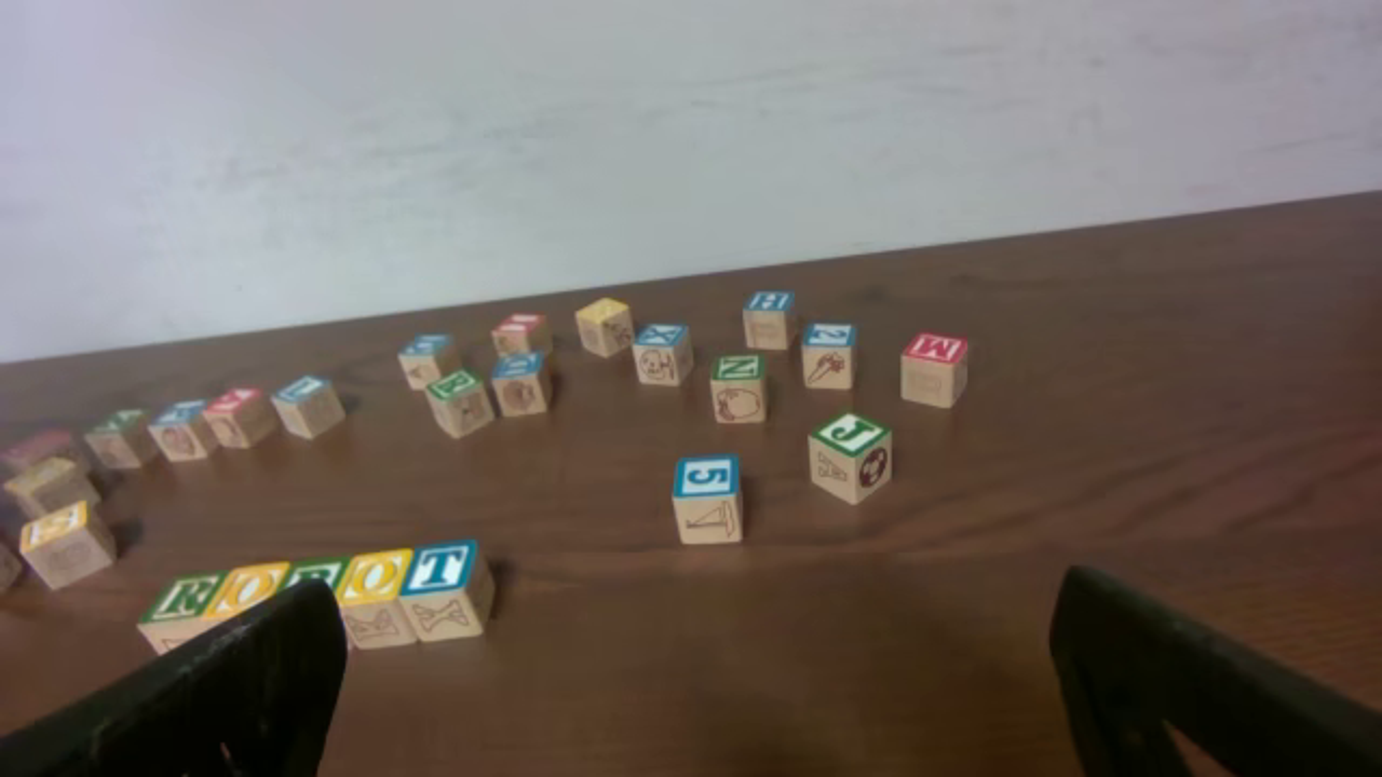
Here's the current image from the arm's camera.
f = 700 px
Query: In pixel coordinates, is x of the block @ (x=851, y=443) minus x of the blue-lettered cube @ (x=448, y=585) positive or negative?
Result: Positive.
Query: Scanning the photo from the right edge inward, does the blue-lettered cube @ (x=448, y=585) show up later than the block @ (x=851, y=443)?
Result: Yes.
